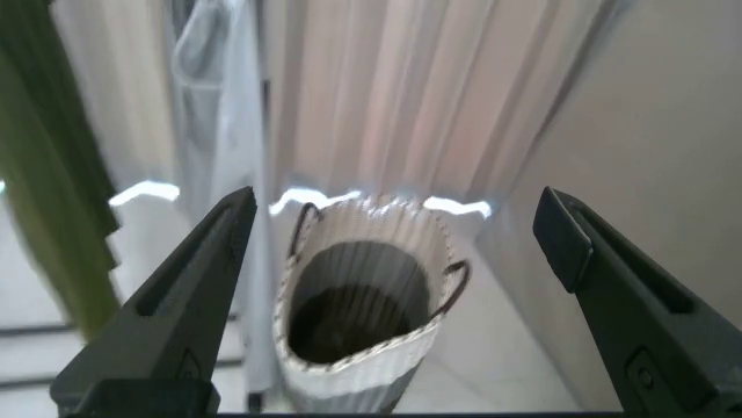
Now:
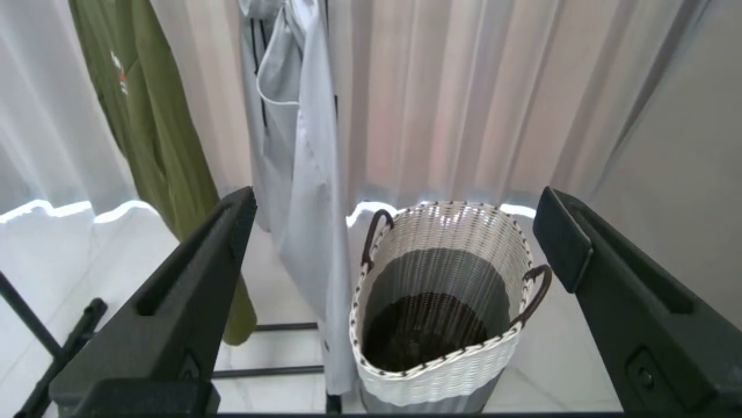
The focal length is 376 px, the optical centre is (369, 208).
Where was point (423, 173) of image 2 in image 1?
[353, 164]
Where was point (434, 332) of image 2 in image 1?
[357, 323]
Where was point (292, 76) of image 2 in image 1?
[216, 56]
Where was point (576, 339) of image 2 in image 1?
[488, 326]
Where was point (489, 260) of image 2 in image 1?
[413, 254]
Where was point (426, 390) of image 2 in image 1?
[349, 382]
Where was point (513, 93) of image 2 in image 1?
[442, 92]
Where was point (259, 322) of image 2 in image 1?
hidden
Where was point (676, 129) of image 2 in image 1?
[580, 138]
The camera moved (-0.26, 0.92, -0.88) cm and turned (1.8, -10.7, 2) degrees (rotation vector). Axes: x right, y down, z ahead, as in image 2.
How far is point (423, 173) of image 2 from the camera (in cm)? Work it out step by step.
Same point in image 1: (353, 164)
Lens distortion: small
Without the rotation = (353, 164) rotated by (-1.8, 10.7, -2) degrees = (422, 175)
Parallax in y = 175 - 173 = 2 px, too small to triangulate
Depth ≈ 154.0 cm
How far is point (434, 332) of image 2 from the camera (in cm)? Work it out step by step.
Same point in image 1: (357, 323)
Lens distortion: small
Without the rotation = (357, 323) rotated by (-1.8, 10.7, -2) degrees = (432, 337)
Parallax in y = 337 - 332 = 5 px, too small to triangulate
Depth ≈ 110.7 cm
